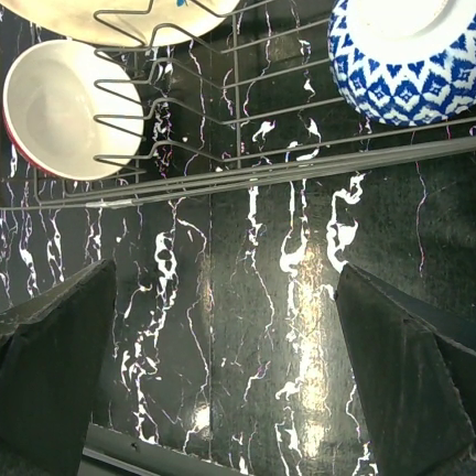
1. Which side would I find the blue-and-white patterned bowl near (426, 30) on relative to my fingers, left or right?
Right
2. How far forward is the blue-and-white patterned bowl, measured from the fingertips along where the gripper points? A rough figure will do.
Approximately 0.14 metres
